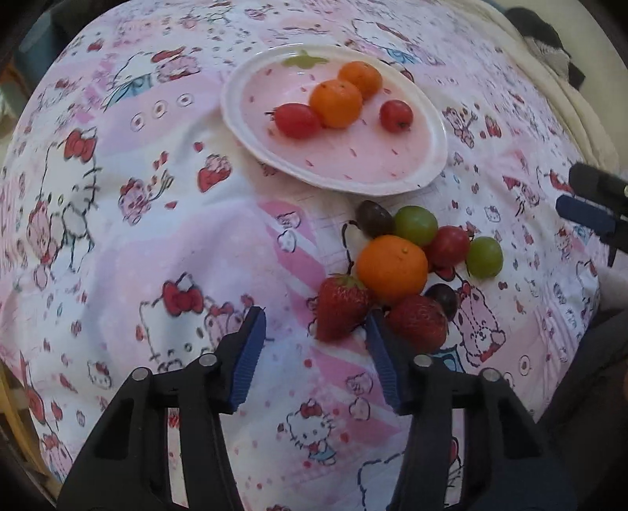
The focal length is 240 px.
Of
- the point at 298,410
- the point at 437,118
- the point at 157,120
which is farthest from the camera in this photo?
the point at 437,118

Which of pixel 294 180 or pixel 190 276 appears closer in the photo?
pixel 190 276

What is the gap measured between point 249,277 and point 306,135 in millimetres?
113

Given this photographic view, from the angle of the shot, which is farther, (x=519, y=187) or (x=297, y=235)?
(x=519, y=187)

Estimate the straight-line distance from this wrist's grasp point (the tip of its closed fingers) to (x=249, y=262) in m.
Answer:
0.047

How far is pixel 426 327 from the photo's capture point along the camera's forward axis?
0.109 meters

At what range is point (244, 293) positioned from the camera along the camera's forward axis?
129 millimetres

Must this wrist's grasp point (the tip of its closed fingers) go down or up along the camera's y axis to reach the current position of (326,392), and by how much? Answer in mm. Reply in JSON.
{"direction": "down", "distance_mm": 40}

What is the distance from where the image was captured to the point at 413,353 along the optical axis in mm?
79

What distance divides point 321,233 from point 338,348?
7.0 cm

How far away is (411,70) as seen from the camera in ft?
0.701

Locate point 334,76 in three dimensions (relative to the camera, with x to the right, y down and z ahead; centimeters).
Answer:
(2.0, -18.6, 20.6)

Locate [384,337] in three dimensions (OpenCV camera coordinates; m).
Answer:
(0.028, 0.034, 0.090)

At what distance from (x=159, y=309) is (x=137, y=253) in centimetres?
3.7

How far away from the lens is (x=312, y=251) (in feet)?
0.480

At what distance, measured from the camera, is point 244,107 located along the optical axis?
0.161m

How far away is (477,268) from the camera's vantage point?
0.149 meters

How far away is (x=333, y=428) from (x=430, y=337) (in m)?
0.069

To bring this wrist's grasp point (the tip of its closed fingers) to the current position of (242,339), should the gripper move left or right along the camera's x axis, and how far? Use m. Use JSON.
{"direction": "left", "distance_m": 0.029}

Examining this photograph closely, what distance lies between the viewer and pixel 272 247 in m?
0.139

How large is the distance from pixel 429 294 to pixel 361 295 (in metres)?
0.048

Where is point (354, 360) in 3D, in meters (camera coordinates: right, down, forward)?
(0.021, 0.060, 0.123)

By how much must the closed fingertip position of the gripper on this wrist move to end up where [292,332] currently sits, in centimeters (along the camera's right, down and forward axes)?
(-1.3, 1.0, 0.1)

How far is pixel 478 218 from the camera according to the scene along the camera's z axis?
7.12 inches

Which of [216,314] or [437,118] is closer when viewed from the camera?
[216,314]

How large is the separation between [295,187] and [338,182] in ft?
0.098

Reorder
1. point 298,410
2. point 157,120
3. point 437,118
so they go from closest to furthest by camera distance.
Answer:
point 298,410
point 157,120
point 437,118
